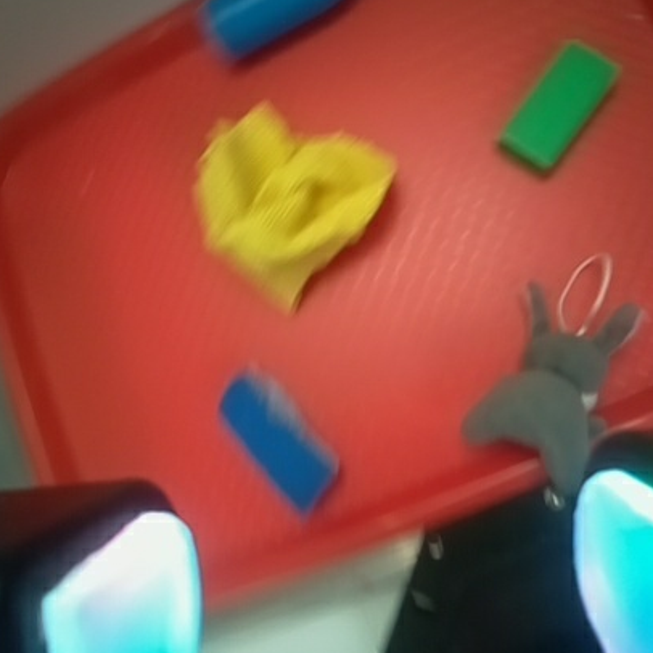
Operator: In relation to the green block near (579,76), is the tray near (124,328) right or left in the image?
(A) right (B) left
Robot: (B) left
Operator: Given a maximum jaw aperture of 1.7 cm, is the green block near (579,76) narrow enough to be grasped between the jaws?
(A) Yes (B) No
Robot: (B) No
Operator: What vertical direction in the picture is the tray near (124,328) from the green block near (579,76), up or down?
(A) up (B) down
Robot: (B) down
